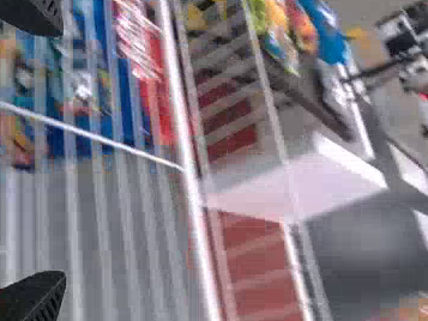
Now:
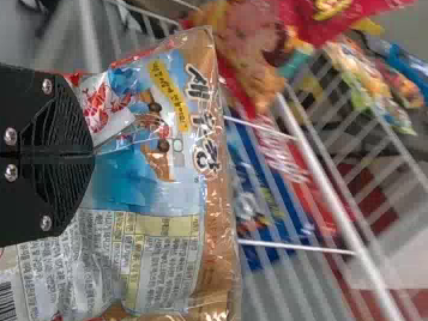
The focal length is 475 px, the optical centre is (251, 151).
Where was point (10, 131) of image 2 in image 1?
moved
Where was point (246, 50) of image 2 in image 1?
out of view
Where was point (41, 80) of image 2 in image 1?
moved
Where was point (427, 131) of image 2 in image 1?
[310, 76]
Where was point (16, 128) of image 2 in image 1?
moved
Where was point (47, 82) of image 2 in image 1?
moved
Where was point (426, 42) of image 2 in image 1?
out of view
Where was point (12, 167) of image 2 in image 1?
moved
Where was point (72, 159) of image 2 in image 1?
moved
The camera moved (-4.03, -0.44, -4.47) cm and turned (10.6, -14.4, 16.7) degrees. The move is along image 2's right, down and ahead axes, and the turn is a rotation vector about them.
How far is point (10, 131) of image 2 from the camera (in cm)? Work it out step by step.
Same point in image 1: it moved, so can't triangulate
Estimated depth ≈ 12.9 cm
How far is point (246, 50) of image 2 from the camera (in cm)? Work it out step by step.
Same point in image 1: out of view, so can't triangulate
Estimated depth ≈ 52.9 cm
